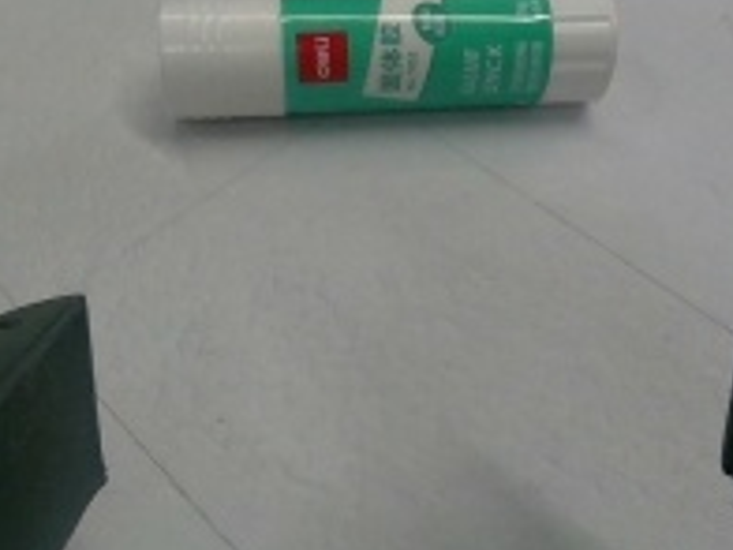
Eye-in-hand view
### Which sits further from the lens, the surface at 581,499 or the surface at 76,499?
From the camera's viewpoint, the farther of the surface at 76,499 and the surface at 581,499 is the surface at 581,499.

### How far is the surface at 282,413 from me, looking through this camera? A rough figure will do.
The depth of the surface at 282,413 is 6 inches.

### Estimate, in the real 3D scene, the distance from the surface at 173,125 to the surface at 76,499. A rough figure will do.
From the surface at 173,125 to the surface at 76,499 it is 4 inches.

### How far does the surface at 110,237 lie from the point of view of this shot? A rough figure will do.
The surface at 110,237 lies at roughly 6 inches from the camera.

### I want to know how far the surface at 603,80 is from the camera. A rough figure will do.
The depth of the surface at 603,80 is 7 inches.

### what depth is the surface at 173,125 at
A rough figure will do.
From the lens, the surface at 173,125 is about 7 inches away.

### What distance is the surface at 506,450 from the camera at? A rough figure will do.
Along the camera's viewing axis, the surface at 506,450 is 5 inches out.

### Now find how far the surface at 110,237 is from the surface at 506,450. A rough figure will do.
A straight line from the surface at 506,450 to the surface at 110,237 would be 3 inches long.

